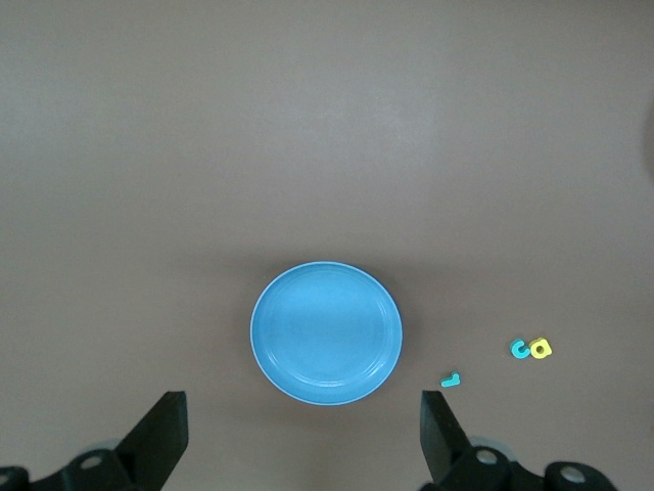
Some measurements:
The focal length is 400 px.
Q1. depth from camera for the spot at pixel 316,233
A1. 20.3 in.

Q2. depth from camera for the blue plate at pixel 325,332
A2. 21.0 in.

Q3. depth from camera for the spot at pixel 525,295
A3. 20.3 in.

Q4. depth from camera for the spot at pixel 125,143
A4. 20.0 in.

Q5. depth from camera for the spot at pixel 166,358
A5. 21.9 in.

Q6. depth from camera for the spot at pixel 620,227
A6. 19.5 in.

